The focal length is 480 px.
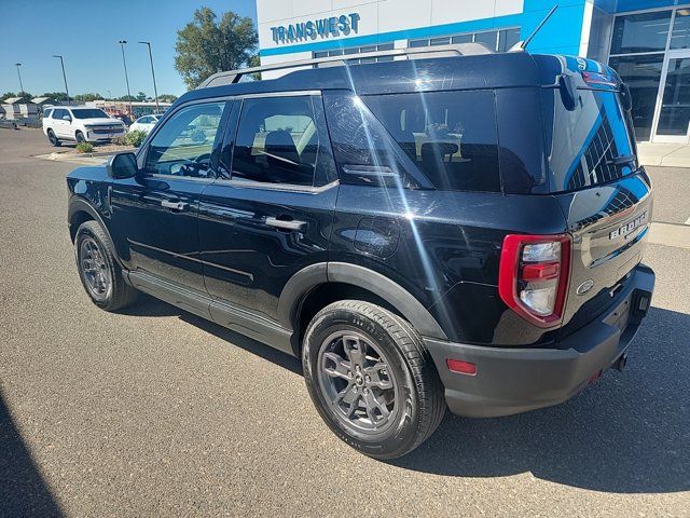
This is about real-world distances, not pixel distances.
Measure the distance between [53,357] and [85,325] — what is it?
569 mm

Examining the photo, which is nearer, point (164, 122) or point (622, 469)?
point (622, 469)

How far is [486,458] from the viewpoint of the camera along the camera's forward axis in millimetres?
2492

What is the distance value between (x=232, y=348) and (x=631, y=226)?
9.18 feet

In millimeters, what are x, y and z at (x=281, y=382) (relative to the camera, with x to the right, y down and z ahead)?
(-427, 835, 3225)

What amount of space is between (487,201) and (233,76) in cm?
210

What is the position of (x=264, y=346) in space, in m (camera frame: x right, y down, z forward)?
(-0.63, 0.69, 3.75)

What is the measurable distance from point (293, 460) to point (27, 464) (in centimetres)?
137

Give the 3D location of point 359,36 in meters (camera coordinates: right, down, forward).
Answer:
(0.60, -9.12, 19.53)

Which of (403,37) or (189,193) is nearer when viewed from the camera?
(189,193)

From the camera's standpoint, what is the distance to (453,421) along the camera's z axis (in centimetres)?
279

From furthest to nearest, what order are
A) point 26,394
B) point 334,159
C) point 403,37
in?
point 403,37
point 26,394
point 334,159

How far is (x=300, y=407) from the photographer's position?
2.95 m

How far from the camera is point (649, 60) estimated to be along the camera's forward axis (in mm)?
14672

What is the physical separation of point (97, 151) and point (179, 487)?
2301 centimetres

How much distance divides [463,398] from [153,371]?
2.26m

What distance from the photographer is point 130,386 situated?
3.18 m

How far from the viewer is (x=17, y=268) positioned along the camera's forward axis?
18.7 feet

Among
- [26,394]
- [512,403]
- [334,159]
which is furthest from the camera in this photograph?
[26,394]

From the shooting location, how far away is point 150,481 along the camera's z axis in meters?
2.35

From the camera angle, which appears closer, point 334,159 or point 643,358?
point 334,159

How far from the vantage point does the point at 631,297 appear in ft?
8.57

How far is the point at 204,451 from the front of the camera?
8.38 feet
